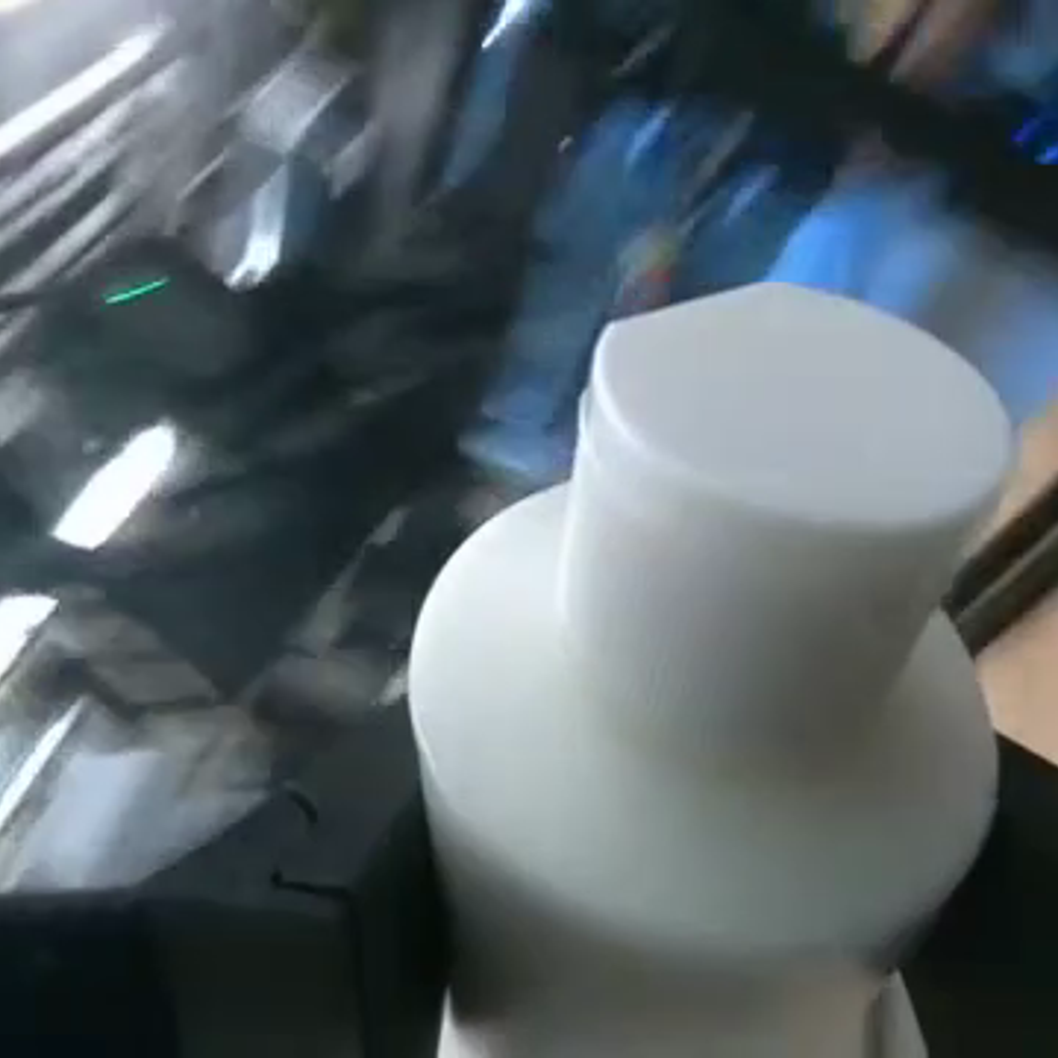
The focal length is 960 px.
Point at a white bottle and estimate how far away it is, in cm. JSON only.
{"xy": [703, 706], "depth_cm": 6.5}
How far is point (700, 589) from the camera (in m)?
0.06
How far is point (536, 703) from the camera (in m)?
0.07
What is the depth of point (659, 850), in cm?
6.6
